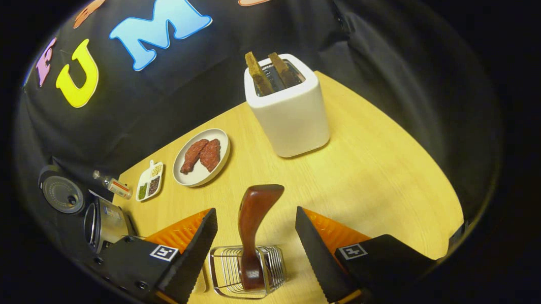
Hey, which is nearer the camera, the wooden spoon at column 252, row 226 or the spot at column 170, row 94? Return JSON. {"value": "wooden spoon at column 252, row 226"}
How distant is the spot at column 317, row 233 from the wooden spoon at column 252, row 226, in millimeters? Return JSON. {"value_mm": 54}
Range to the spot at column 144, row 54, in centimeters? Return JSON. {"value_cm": 36.0}
